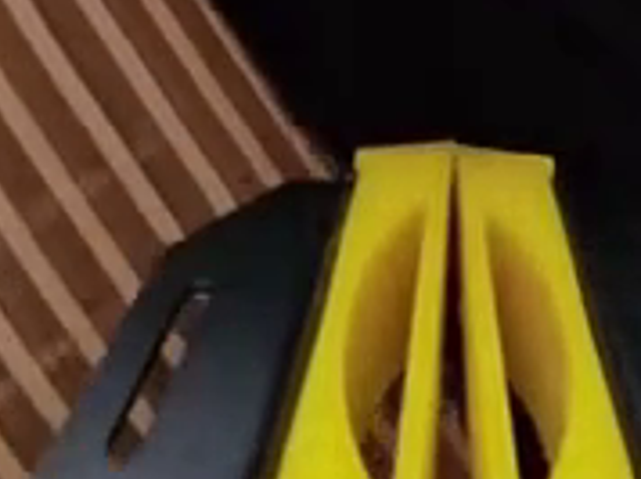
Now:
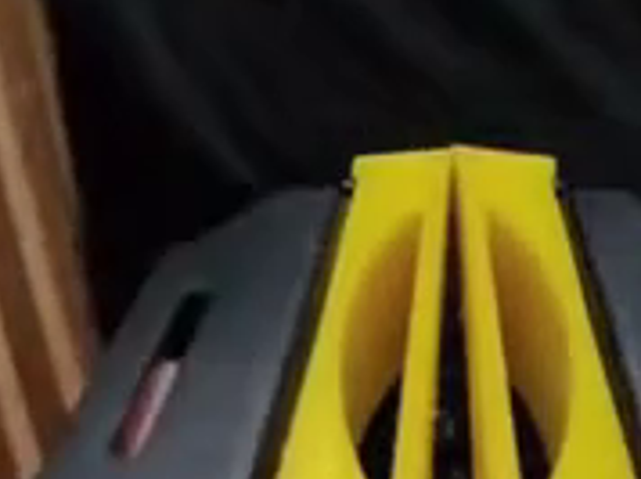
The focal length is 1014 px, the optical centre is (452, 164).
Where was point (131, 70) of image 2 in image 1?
out of view
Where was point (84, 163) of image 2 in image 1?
out of view
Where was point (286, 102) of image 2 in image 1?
out of view
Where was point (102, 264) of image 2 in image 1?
out of view
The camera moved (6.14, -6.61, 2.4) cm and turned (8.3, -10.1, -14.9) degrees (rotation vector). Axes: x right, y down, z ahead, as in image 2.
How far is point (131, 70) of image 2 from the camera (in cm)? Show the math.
In image 1: out of view, so can't triangulate
Depth by eye: about 23.7 cm
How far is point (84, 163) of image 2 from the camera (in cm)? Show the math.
In image 1: out of view, so can't triangulate
Depth by eye: about 23.1 cm
